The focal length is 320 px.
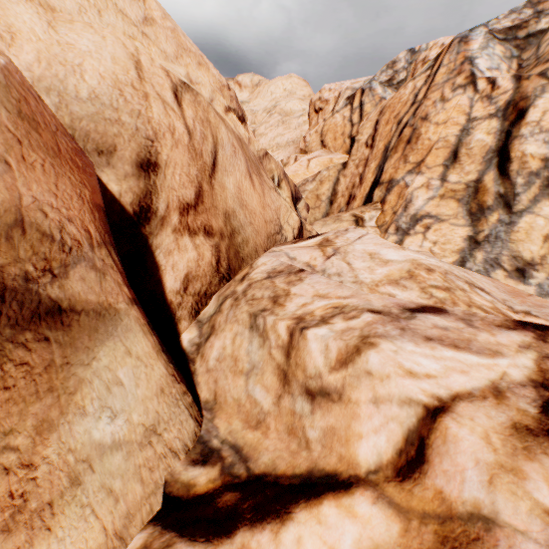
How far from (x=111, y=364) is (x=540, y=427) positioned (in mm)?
3838

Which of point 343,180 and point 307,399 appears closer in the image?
point 307,399

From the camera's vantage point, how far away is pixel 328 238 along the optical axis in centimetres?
722

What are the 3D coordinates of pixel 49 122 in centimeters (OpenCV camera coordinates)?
(-226, -154, 318)

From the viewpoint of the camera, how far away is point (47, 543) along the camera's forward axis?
2.53 meters

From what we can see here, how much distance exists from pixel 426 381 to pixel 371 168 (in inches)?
692

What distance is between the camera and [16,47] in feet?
13.9

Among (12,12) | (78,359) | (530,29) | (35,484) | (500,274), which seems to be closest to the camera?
(35,484)

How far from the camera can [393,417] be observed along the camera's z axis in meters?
2.59

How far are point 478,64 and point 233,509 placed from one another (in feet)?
55.5

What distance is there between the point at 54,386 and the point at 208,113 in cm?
570

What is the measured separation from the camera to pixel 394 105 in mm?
18557

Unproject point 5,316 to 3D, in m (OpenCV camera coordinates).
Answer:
(-2.28, 0.35, 2.77)

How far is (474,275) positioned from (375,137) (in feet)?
55.4

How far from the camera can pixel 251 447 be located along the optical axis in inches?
135

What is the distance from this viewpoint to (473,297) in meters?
5.02

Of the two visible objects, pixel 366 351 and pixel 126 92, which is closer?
pixel 366 351

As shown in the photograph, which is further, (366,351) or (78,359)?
(78,359)

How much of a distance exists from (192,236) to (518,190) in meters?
10.7

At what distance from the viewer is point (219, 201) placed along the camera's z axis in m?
6.55

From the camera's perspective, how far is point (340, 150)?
97.9 ft

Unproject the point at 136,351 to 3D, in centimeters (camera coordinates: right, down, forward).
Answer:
(-157, 86, 369)

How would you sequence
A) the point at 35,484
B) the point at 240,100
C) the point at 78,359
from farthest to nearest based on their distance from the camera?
the point at 240,100 > the point at 78,359 > the point at 35,484
